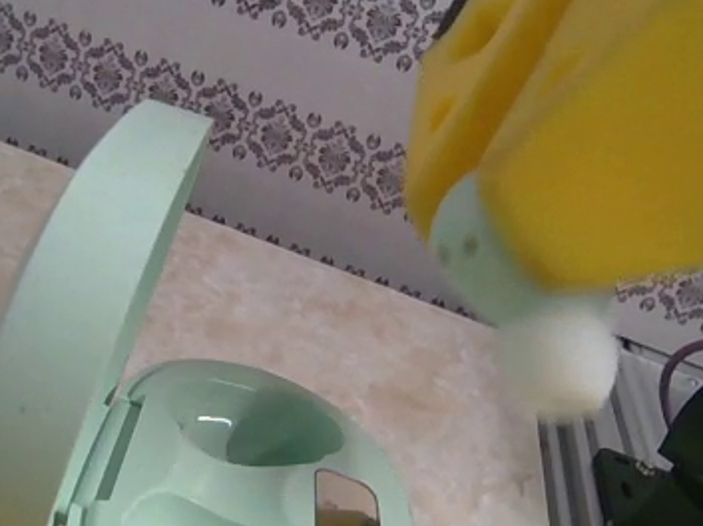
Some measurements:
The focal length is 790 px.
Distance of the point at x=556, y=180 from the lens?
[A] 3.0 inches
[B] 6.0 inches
[A]
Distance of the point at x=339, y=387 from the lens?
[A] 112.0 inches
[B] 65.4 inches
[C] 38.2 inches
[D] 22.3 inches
[D]
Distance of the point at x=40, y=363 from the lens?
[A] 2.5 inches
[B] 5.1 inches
[A]
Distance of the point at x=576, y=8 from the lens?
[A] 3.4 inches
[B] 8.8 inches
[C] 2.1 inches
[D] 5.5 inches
[A]
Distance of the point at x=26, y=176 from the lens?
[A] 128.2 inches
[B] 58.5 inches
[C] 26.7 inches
[C]
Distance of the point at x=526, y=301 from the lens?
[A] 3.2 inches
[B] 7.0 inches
[A]
